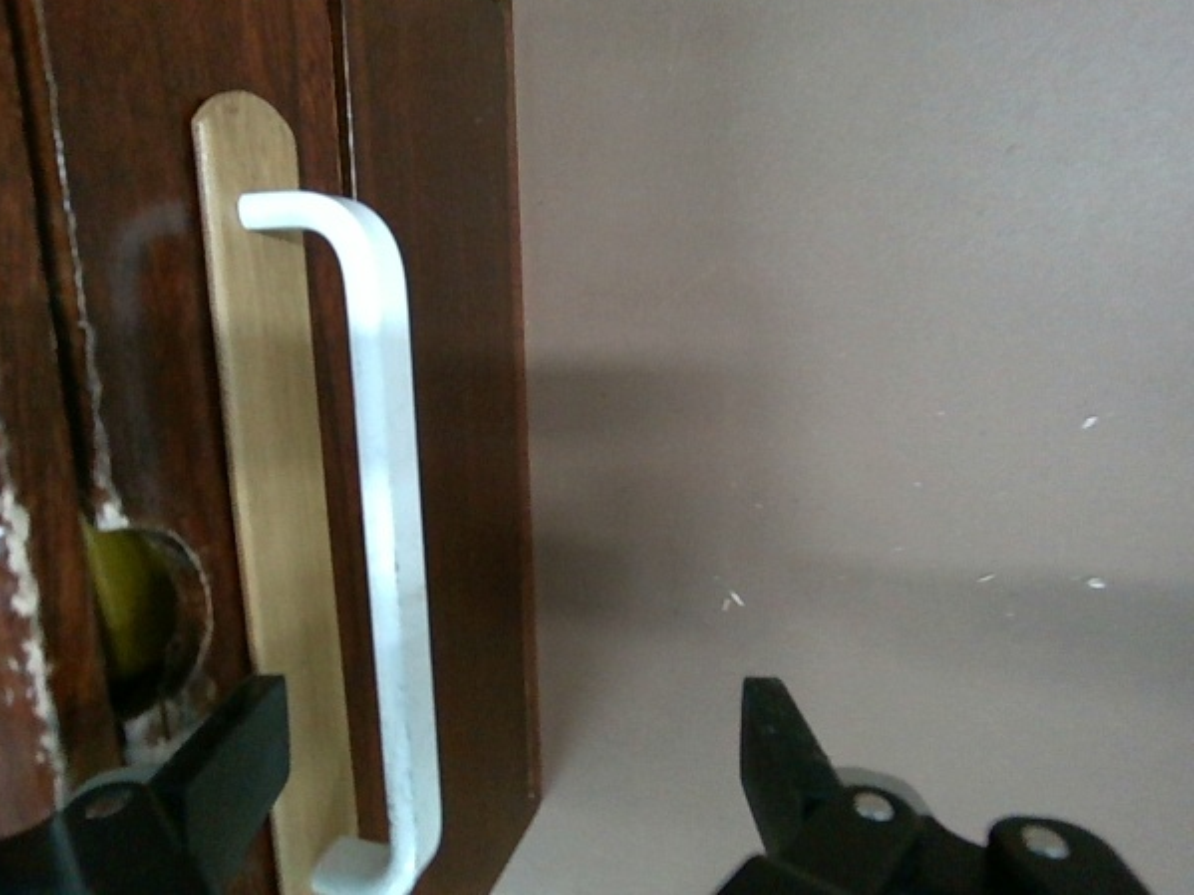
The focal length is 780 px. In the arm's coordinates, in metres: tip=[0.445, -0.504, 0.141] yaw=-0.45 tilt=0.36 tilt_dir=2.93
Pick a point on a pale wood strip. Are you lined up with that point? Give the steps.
Pale wood strip: pixel (270, 439)
Where the gripper would land: (670, 517)
Error right in the image ~ -0.056 m
Error up in the image ~ 0.057 m
Image right, in the arm's axes = (cos(yaw), sin(yaw)) = (cos(-0.45), sin(-0.45)) = (0.900, -0.435)
Image up, in the arm's axes = (-sin(yaw), cos(yaw)) = (0.435, 0.900)
Move = error right * image right + error up * image up = -0.056 * (0.900, -0.435) + 0.057 * (0.435, 0.900) = (-0.026, 0.076) m
New position = tip + move = (0.445, -0.504) + (-0.026, 0.076) = (0.419, -0.428) m
Length of the move = sqrt((-0.026)**2 + 0.076**2) = 0.080 m
Lined up (within 0.02 m)? 0.080 >= 0.02, so no
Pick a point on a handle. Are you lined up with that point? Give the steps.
Handle: pixel (389, 537)
Where the gripper would land: (670, 517)
Error right in the image ~ -0.027 m
Error up in the image ~ 0.038 m (measured parallel to the ground, though from here the point appears below the landing spot)
Image right, in the arm's axes = (cos(yaw), sin(yaw)) = (cos(-0.45), sin(-0.45)) = (0.900, -0.435)
Image up, in the arm's axes = (-sin(yaw), cos(yaw)) = (0.435, 0.900)
Move = error right * image right + error up * image up = -0.027 * (0.900, -0.435) + 0.038 * (0.435, 0.900) = (-0.008, 0.046) m
New position = tip + move = (0.445, -0.504) + (-0.008, 0.046) = (0.437, -0.458) m
Length of the move = sqrt((-0.008)**2 + 0.046**2) = 0.047 m
Lined up (within 0.02 m)? 0.047 >= 0.02, so no
